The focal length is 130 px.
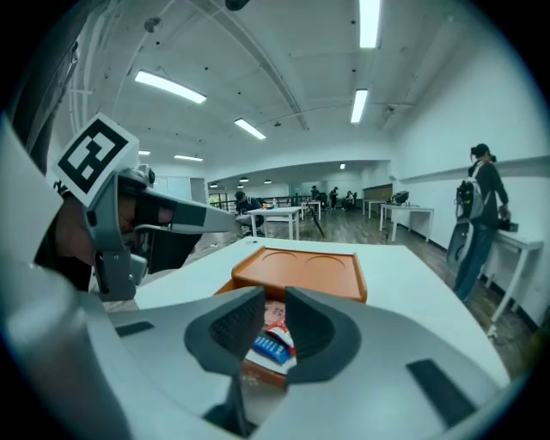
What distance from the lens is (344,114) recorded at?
2.809m

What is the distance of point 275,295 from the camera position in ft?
0.677

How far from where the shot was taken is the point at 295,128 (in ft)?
12.780

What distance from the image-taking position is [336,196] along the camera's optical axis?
5.534 m

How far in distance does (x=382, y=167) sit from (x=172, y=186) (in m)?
8.227

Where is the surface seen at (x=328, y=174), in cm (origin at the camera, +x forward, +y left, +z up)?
(537.4, -233.2, 220.5)

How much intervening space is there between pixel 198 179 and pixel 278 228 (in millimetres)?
4607

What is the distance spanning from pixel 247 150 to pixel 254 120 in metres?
1.473

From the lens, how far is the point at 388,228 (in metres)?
3.037

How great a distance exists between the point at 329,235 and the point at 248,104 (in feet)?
12.944

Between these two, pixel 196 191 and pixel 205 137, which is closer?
pixel 205 137

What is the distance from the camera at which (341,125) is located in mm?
3378

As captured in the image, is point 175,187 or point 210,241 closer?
point 210,241

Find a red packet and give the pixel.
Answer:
(275, 317)

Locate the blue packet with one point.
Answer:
(269,347)

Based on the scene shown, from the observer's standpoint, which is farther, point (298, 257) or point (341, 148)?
point (341, 148)

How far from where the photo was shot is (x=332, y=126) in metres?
3.547

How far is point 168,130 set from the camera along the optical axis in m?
2.940

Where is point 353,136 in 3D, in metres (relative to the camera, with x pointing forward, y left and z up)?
(3.371, -2.491, 2.819)
